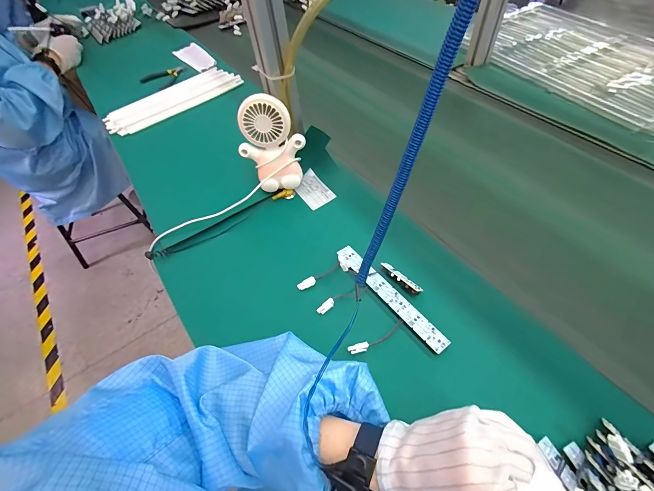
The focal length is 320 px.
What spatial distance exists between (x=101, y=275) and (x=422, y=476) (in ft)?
5.552

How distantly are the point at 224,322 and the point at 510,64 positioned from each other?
0.866m

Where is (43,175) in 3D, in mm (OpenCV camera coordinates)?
(-1003, -248, 1120)

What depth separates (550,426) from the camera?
371mm

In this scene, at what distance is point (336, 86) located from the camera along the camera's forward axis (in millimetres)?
930

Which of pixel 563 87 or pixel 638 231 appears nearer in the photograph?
pixel 638 231

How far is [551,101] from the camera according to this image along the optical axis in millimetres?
679

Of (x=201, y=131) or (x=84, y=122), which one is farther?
(x=84, y=122)

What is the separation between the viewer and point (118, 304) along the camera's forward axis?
4.621ft

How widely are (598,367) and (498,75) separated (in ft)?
2.249

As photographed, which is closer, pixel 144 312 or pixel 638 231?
pixel 638 231

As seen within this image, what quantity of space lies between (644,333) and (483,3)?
0.750 meters

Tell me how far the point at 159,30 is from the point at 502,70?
1.129 m

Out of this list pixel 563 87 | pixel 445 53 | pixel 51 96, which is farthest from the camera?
pixel 51 96

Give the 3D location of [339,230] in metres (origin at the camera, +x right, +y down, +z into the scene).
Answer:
(0.021, -0.025, 0.529)

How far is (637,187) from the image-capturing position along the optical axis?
0.602m

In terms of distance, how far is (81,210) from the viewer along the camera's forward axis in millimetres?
1308

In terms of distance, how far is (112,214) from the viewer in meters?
1.731

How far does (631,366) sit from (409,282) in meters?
0.560

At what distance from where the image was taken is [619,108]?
62.4cm

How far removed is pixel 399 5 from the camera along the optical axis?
84.1cm

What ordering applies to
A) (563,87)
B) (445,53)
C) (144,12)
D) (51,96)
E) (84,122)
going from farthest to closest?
(144,12) > (84,122) > (51,96) > (563,87) > (445,53)

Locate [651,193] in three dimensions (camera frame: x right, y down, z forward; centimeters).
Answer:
(60.9, -9.8, 59.4)
